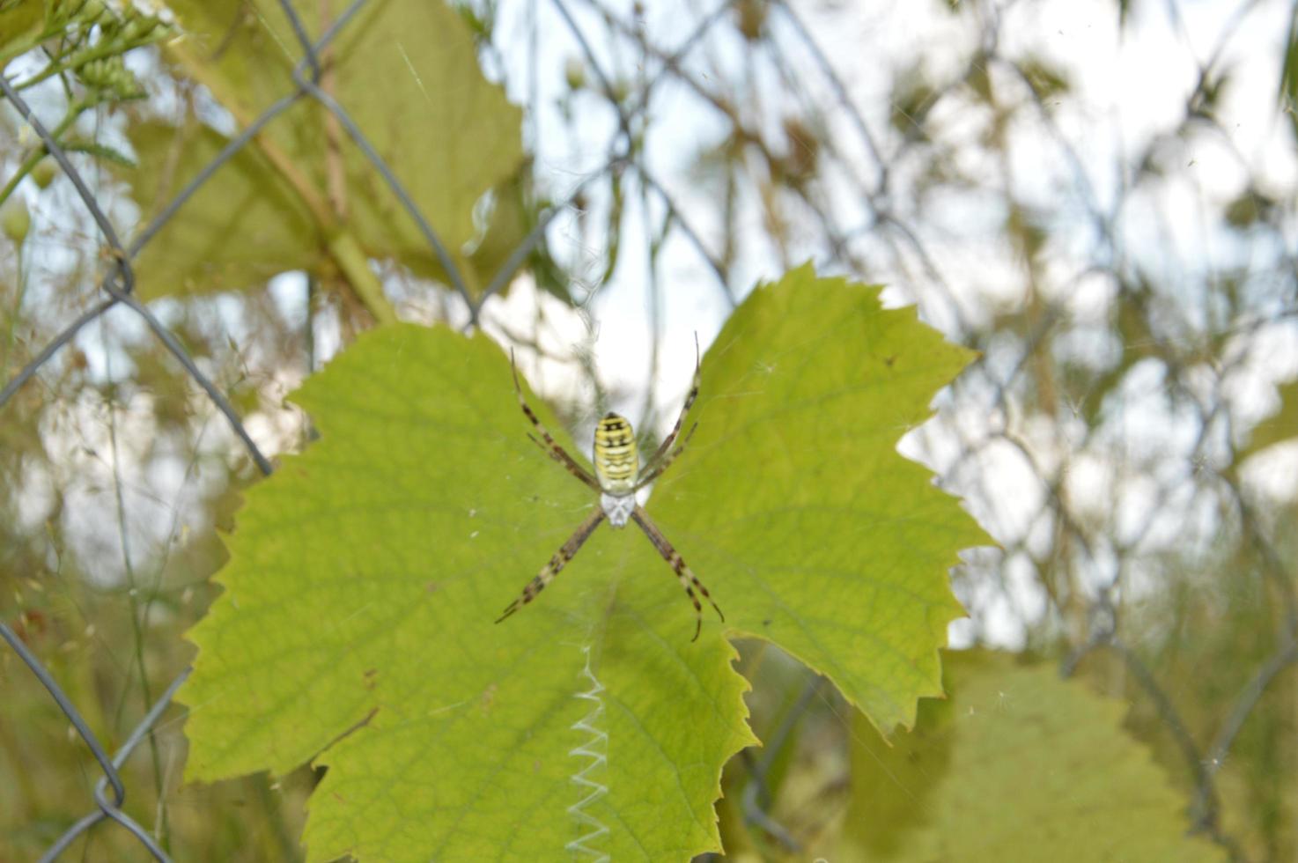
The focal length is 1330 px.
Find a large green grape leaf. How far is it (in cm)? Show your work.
Pixel: (609, 624)
Endpoints: (194, 722), (920, 468)
Size in pixels = sqrt((920 - 194)**2 + (722 - 468)**2) = 769 px
Actual size ~ 10.4 cm
Depth = focal length * actual size / size in pixels = 1330 * 10.4 / 769 = 18.0 cm
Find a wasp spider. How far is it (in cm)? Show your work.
Pixel: (615, 492)
Endpoints: (605, 414), (696, 640)
Size in pixels = sqrt((696 - 605)**2 + (640 - 414)**2) = 244 px
Actual size ~ 3.4 cm
Depth = focal length * actual size / size in pixels = 1330 * 3.4 / 244 = 18.5 cm
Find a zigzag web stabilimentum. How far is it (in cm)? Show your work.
Pixel: (589, 767)
Endpoints: (586, 855), (589, 648)
Size in pixels = sqrt((589 - 586)**2 + (855 - 648)**2) = 207 px
Actual size ~ 2.6 cm
Depth = focal length * actual size / size in pixels = 1330 * 2.6 / 207 = 16.7 cm
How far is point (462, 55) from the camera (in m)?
0.23
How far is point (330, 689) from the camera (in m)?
0.18
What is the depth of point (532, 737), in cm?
17.5
